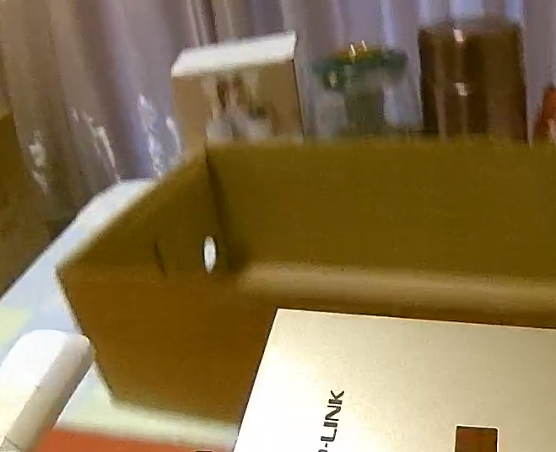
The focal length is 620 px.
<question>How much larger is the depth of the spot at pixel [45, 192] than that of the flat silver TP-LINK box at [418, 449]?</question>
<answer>around 1879 mm</answer>
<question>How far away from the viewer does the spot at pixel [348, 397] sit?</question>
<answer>around 131 mm</answer>
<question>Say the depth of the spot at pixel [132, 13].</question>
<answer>around 1634 mm</answer>
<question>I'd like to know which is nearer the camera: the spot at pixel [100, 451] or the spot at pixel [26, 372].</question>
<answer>the spot at pixel [26, 372]</answer>
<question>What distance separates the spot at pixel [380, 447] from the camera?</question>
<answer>around 120 mm</answer>
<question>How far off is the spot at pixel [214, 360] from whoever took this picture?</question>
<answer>around 395 mm</answer>
